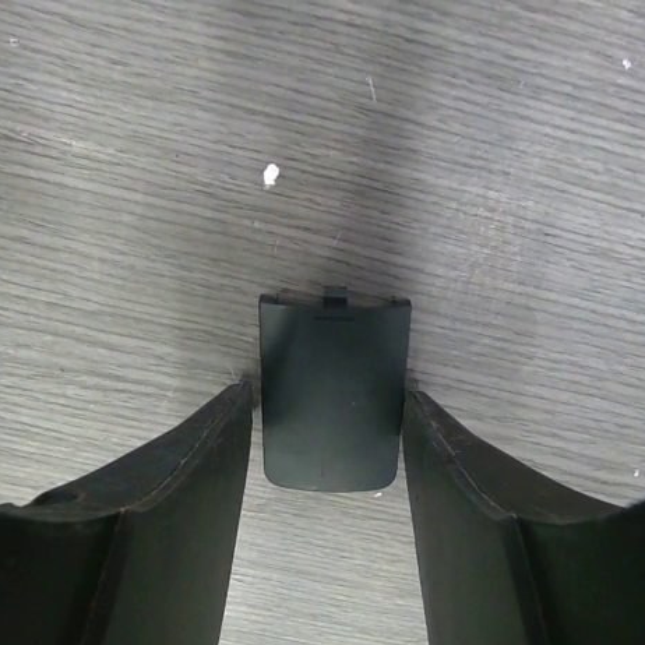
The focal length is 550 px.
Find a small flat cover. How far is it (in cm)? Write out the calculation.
Location: (332, 393)
Edge pixels: (261, 390), (404, 390)
Apparent size = 404 - 261 = 143 px
True size ~ 3.7 cm
Distance from the camera = focal length * true size / apparent size = 550 * 3.7 / 143 = 14.2 cm
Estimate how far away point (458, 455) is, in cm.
9.6
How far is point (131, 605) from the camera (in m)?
0.064
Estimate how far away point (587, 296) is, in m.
0.138
